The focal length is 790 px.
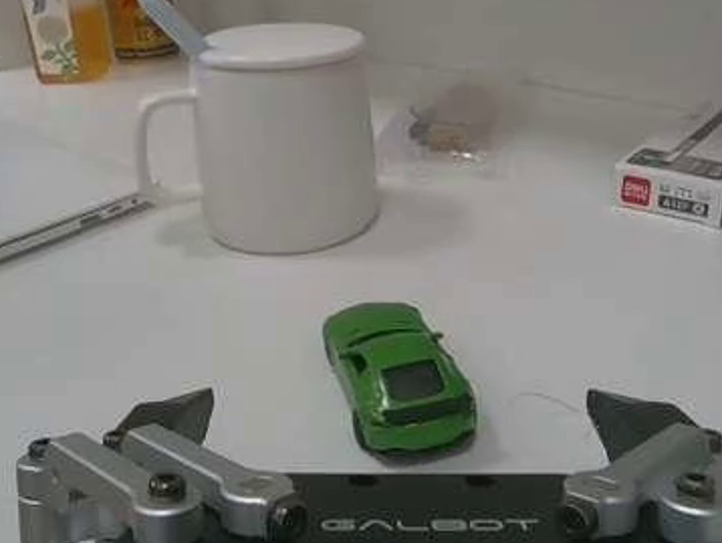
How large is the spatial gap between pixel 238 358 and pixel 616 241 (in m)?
0.193

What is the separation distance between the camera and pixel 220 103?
0.357 meters

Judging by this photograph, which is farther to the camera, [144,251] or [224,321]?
[144,251]

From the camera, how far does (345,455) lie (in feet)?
0.842

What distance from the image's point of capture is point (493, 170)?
18.57 inches

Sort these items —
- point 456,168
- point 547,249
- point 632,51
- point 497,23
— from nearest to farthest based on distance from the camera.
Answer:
1. point 547,249
2. point 456,168
3. point 632,51
4. point 497,23

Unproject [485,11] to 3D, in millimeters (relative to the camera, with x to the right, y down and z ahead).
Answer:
(103, -215, 641)

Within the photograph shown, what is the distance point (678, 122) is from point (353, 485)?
15.55 inches

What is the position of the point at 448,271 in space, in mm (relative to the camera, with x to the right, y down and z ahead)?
(40, 0, 363)

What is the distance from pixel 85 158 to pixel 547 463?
0.362 meters

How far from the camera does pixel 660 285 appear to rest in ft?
1.123

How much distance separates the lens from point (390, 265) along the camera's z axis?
1.221 ft

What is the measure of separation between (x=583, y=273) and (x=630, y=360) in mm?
68

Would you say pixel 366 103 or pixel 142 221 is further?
pixel 142 221

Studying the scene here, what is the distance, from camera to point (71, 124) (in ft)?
1.989

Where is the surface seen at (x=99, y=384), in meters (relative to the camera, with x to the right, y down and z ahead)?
(-0.097, 0.042, 0.297)

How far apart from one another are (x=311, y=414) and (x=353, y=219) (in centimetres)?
14.1

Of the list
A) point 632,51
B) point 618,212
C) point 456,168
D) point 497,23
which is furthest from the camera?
point 497,23

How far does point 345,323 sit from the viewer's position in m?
0.295

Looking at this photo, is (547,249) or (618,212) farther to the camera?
(618,212)

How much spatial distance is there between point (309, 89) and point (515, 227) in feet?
0.419

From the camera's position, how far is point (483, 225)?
1.335 ft

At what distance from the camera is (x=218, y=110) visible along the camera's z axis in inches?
14.13
